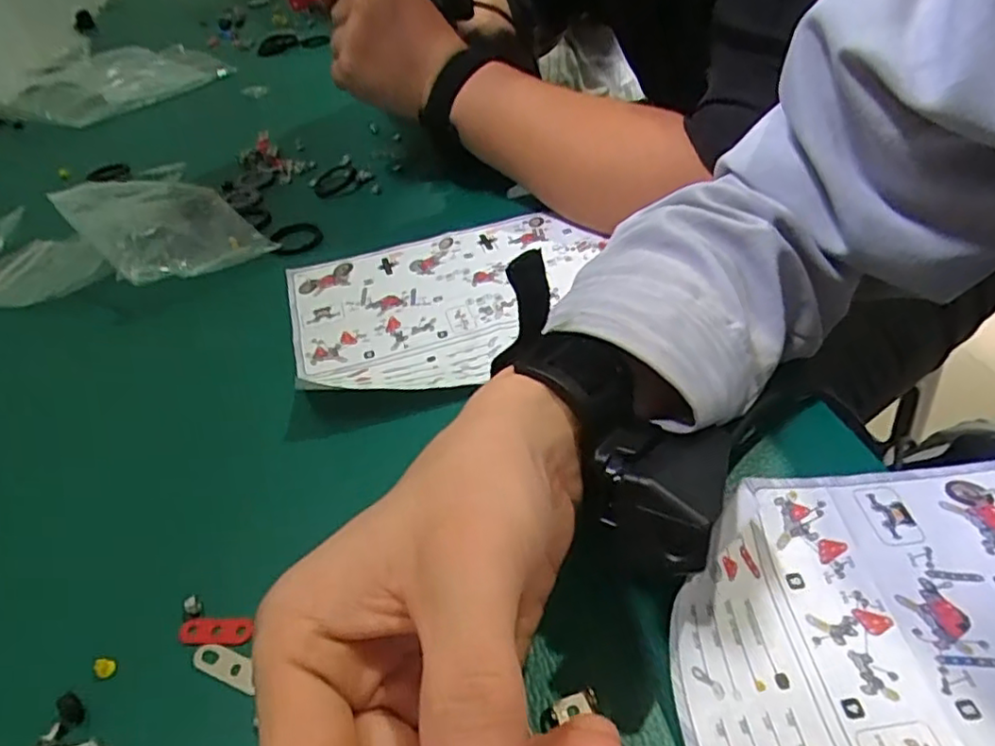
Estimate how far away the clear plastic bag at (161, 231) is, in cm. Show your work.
Edges: (48, 195), (276, 246)
Actual span ≈ 17.1 cm
Apparent span = √((276 − 48)² + (246 − 195)²) = 234 px
Focal length ≈ 640 px
Distance from the camera = focal length × actual span ÷ apparent span = 640 × 17.1 ÷ 234 = 46.8 cm
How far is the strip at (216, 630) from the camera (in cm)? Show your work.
Edges: (178, 631), (254, 631)
Actual span ≈ 2.9 cm
Apparent span = 254 − 178 = 76 px
Distance from the camera = focal length × actual span ÷ apparent span = 640 × 2.9 ÷ 76 = 24.4 cm
